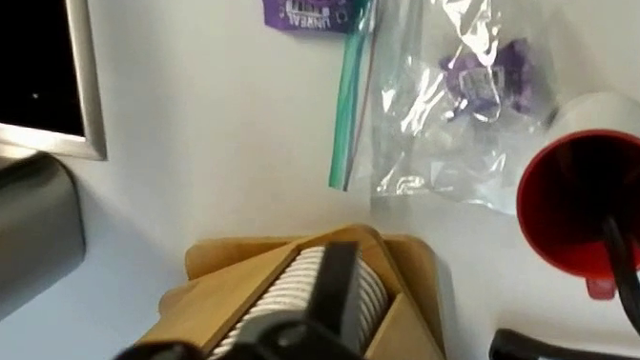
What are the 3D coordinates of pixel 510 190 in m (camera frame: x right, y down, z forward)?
(0.138, 0.007, 0.494)

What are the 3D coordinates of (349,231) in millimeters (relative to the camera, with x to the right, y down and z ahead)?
(23, 39, 524)

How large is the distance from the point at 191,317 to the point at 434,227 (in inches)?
7.40

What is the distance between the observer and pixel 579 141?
1.479ft

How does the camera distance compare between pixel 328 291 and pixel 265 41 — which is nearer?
pixel 328 291

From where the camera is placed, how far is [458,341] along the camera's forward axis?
1.834 feet

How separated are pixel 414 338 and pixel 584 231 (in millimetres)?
163

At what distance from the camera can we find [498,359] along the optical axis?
523 millimetres

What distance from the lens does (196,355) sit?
0.373 ft

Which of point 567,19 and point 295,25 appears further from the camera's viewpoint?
point 295,25

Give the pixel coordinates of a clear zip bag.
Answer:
(417,138)

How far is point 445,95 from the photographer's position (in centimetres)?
47.4

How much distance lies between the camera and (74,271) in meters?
0.688

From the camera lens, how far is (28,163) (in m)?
0.632

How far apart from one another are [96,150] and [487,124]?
33.6cm

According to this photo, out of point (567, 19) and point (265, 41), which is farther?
point (265, 41)

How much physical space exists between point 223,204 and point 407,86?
0.643 ft

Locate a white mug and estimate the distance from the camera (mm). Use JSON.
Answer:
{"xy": [599, 204], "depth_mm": 429}

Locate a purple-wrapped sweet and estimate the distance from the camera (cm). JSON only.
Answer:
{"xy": [500, 77], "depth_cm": 44.9}

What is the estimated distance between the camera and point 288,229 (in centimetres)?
58.1
